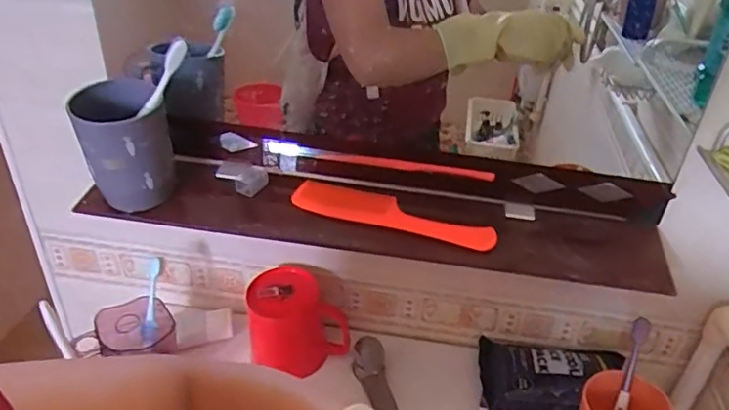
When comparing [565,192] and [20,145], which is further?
[20,145]

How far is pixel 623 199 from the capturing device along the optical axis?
600 mm

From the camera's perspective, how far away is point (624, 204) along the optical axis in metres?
0.601

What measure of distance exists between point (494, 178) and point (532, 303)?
19.3cm

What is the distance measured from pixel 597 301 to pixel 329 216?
0.352 metres

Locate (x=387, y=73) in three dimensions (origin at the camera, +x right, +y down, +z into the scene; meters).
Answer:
(0.037, -0.208, 0.908)

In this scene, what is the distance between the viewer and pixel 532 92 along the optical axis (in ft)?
7.861

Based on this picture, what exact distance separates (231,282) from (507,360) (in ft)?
1.198

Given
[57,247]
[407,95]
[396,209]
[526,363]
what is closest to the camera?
[396,209]

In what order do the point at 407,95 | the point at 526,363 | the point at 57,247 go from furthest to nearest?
the point at 407,95, the point at 57,247, the point at 526,363

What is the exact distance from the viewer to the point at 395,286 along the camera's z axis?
72.2 centimetres

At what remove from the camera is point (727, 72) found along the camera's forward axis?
51.5 centimetres

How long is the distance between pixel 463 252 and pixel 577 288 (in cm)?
21.4

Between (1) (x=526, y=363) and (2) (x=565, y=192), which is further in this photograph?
(1) (x=526, y=363)

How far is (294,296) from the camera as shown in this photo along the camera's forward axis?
68.5 centimetres

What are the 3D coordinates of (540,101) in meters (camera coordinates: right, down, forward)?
(0.729, -0.429, 2.332)

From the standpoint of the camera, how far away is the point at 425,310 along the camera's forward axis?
73.7cm

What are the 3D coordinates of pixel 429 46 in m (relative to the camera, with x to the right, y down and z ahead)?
(0.103, -0.249, 0.898)

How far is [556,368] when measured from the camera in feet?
2.190

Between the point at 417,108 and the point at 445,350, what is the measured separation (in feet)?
1.899

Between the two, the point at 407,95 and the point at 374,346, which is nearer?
the point at 374,346

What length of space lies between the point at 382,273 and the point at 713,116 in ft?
1.306

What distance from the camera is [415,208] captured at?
2.075 feet
